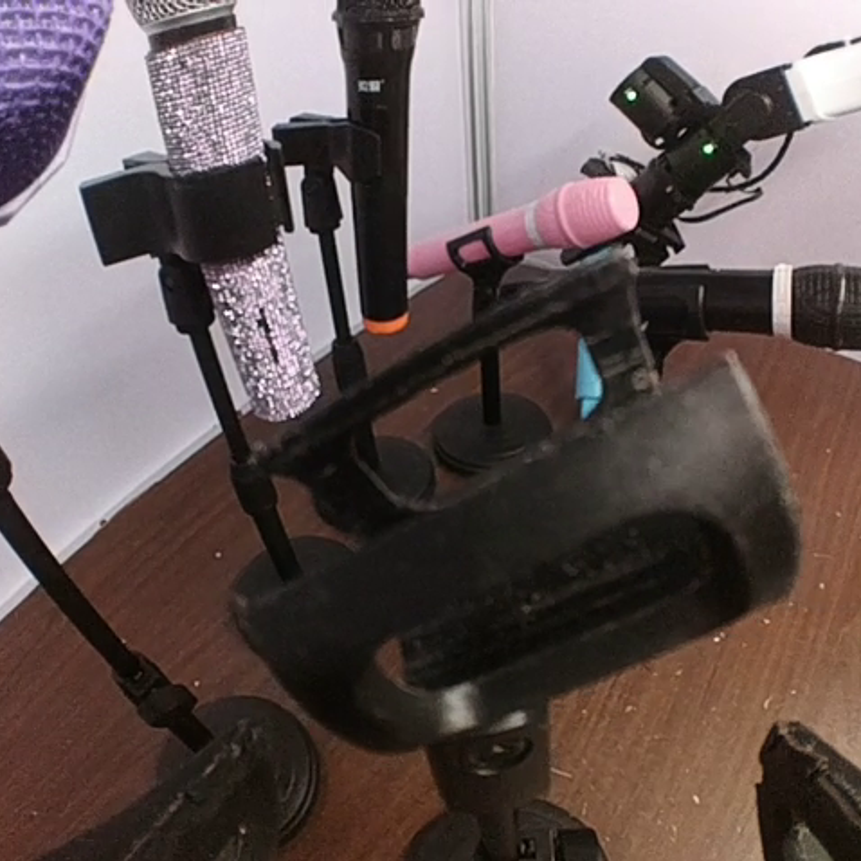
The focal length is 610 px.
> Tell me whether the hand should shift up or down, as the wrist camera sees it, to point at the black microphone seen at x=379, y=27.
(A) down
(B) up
B
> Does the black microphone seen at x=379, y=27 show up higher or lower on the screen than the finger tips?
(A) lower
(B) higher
B
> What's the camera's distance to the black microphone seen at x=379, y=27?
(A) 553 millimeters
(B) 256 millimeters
B
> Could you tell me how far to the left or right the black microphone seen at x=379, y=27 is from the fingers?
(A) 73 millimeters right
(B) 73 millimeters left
B
